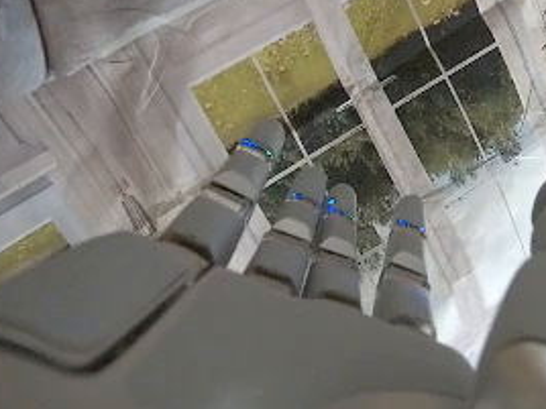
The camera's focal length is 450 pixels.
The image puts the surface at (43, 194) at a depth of 53.3 cm.
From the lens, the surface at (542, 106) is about 51.4 cm away.
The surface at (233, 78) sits 51.8 cm from the camera.
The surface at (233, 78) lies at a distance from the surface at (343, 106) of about 12.7 cm.
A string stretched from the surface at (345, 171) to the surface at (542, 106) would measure 26.4 cm.
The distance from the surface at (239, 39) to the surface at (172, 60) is 7.3 cm.
